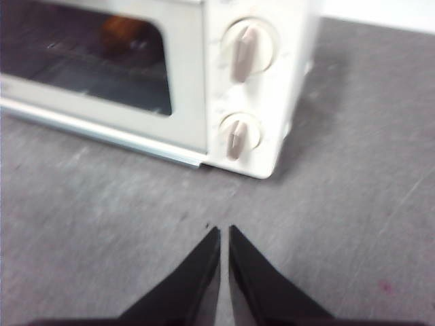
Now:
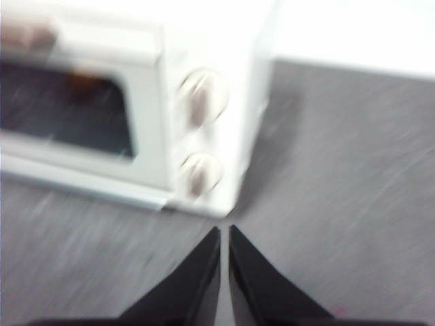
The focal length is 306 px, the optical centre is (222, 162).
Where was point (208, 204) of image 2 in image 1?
[246, 166]
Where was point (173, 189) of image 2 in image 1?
[210, 150]
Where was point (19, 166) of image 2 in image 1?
[57, 116]
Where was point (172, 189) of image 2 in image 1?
[208, 150]
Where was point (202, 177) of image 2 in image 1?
[241, 139]
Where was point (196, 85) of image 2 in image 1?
[242, 33]
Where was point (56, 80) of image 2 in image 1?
[94, 25]
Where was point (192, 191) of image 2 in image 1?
[230, 153]
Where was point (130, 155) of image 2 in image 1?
[166, 112]
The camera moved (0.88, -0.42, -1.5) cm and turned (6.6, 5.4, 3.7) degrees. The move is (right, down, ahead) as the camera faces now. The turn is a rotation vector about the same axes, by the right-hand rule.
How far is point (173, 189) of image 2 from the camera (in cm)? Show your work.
Match in image 1: (210, 150)
Lens distortion: small
Without the rotation = (210, 150) rotated by (-6.6, -5.4, -3.7) degrees = (181, 187)
Parallax in x = 181 - 173 = 8 px, too small to triangulate
Estimated depth ≈ 30.8 cm
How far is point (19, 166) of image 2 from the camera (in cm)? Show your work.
Match in image 1: (57, 116)
Lens distortion: small
Without the rotation = (57, 116) rotated by (-6.6, -5.4, -3.7) degrees = (18, 162)
Parallax in y = 162 - 166 = -4 px, too small to triangulate
Estimated depth ≈ 34.5 cm
